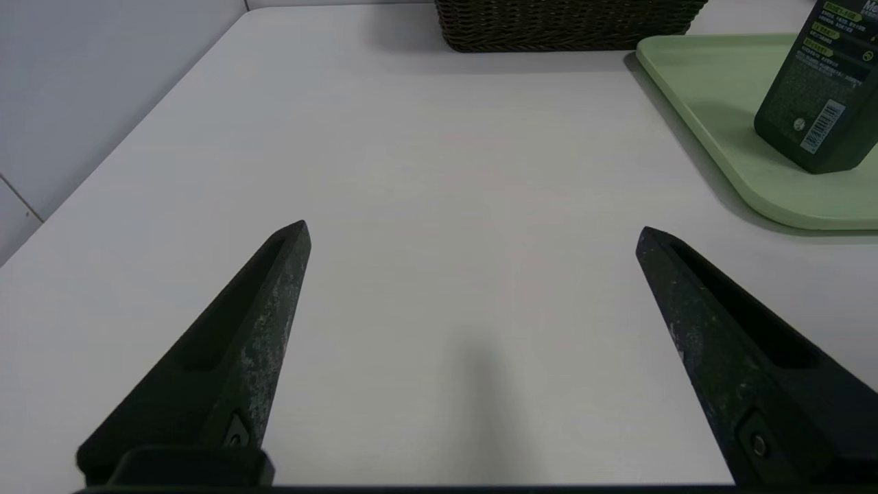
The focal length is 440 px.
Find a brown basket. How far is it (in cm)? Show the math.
Pixel: (485, 25)
Endpoints: (441, 25), (689, 25)
Span in the image = 689 - 441 = 248 px
Physical span ≈ 23.5 cm
Depth = focal length × physical span / span in the image = 440 × 23.5 / 248 = 41.7 cm
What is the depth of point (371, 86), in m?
0.39
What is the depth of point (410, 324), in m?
0.21
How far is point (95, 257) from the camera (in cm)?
24.5
